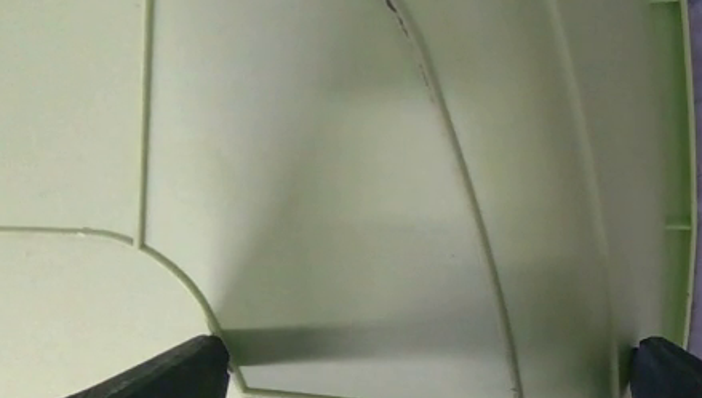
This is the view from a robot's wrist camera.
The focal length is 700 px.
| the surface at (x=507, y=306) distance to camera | 120 millimetres |
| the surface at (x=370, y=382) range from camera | 141 millimetres |
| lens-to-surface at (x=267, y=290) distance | 140 millimetres |
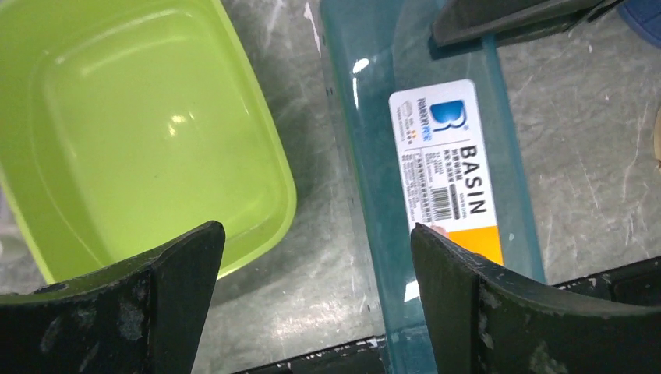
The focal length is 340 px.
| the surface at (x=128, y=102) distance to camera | 426 millimetres |
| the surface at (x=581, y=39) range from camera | 431 millimetres |
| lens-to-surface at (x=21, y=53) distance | 380 millimetres |
